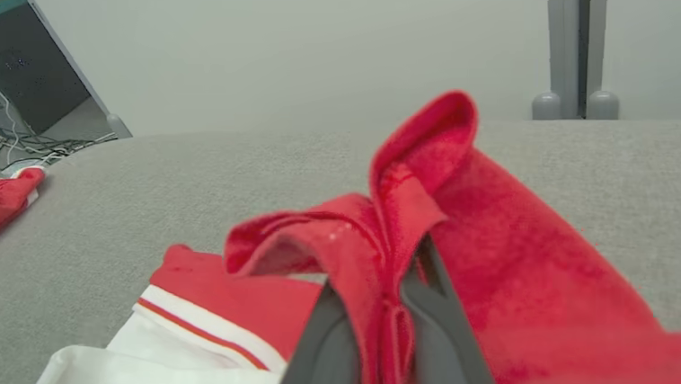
The estimated depth of the spot at pixel (x=78, y=253) from the camera is 357 mm.
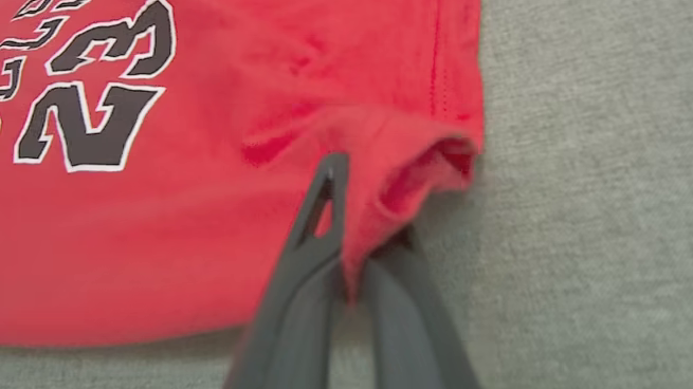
The estimated depth of the spot at pixel (x=138, y=10) from the camera is 238 mm.
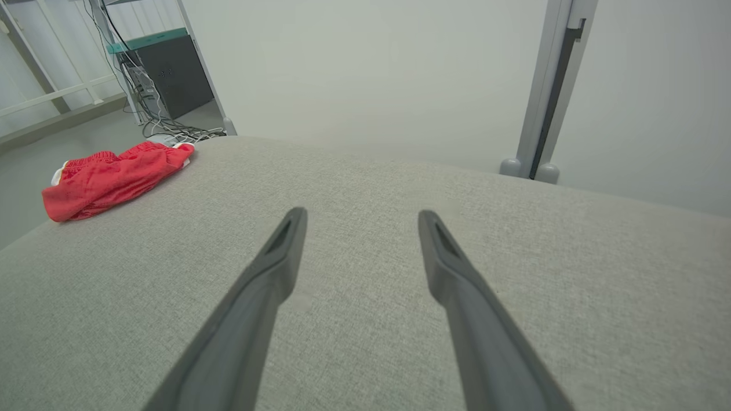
The estimated depth of the garment near (x=111, y=175) from the camera is 366 mm.
